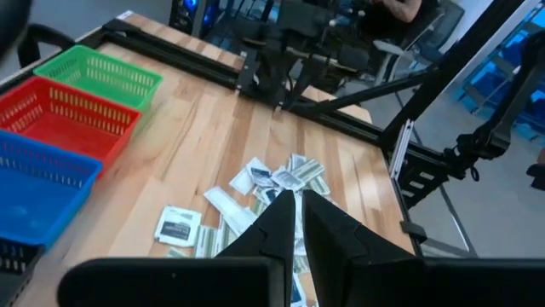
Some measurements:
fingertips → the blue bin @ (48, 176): 0.383 meters
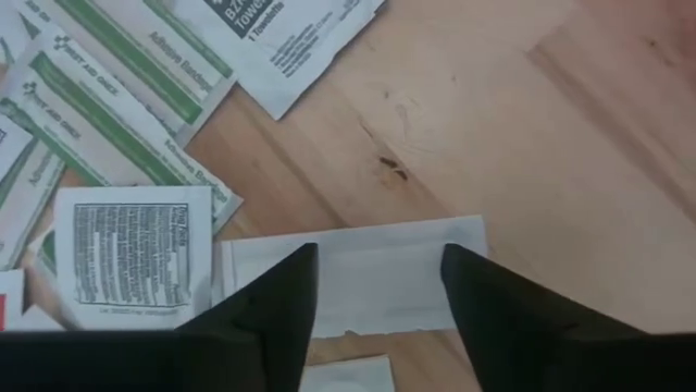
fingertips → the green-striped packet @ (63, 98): 0.108 meters
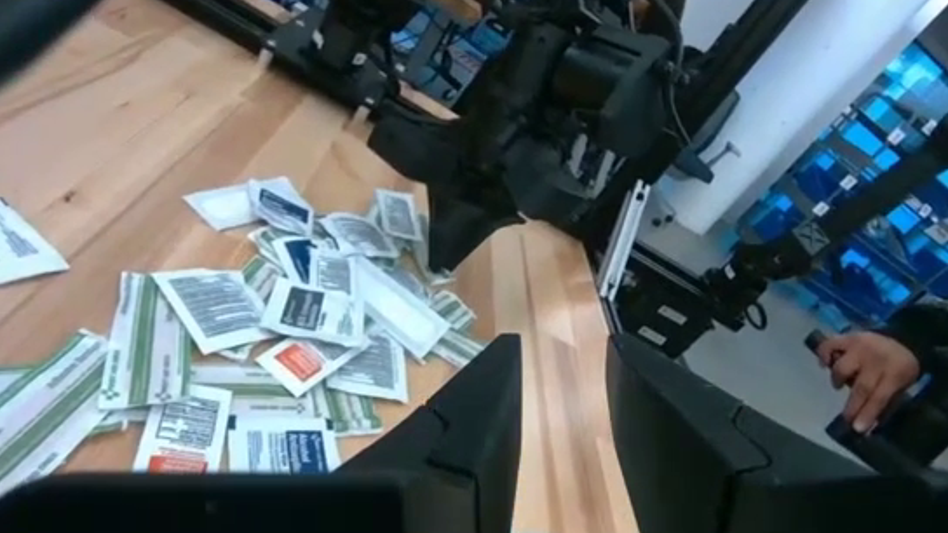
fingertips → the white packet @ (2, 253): 0.288 meters
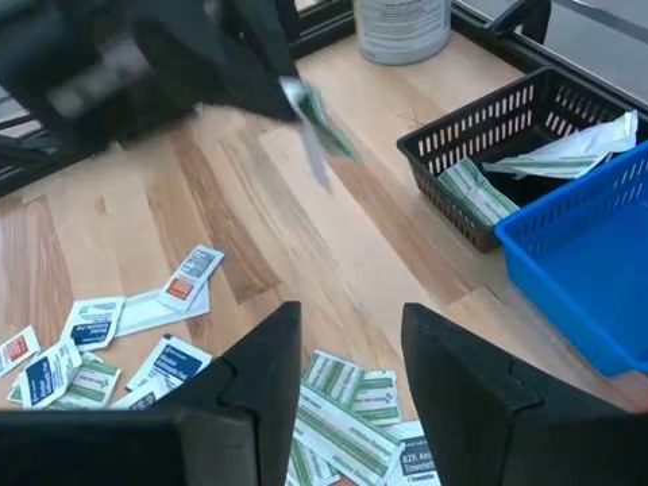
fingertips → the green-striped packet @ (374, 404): 0.198 meters
